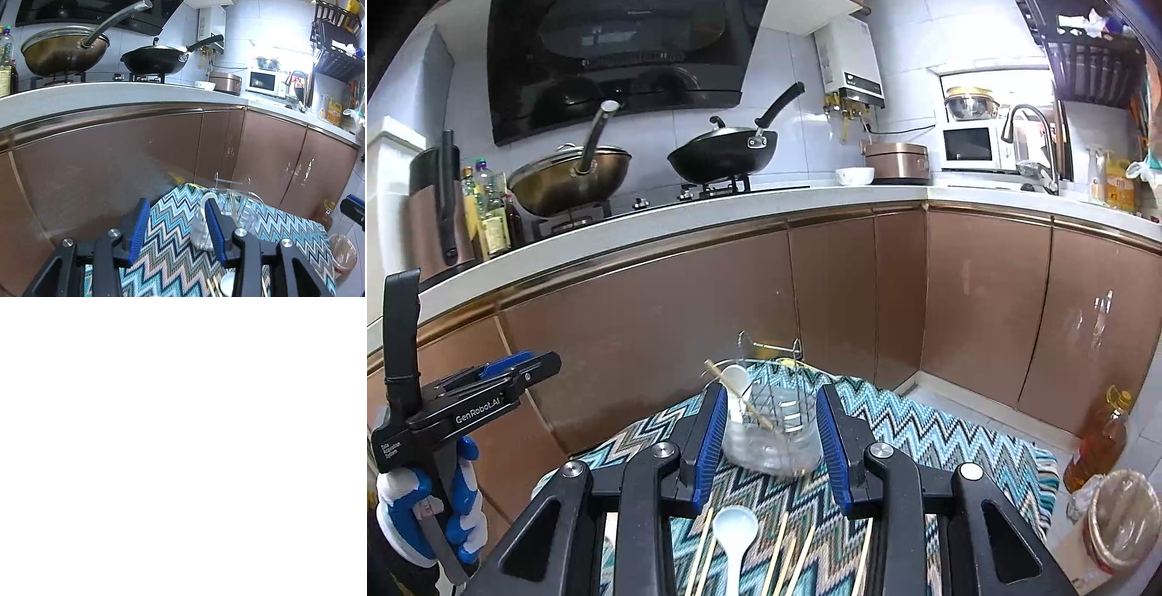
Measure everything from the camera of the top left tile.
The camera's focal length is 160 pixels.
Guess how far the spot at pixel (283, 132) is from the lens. 91.2cm
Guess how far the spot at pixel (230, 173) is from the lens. 115.2cm
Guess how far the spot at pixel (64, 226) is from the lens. 24.6cm
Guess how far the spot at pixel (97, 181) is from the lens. 30.2cm
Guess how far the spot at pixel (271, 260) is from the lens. 6.0cm
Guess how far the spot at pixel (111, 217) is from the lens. 35.4cm
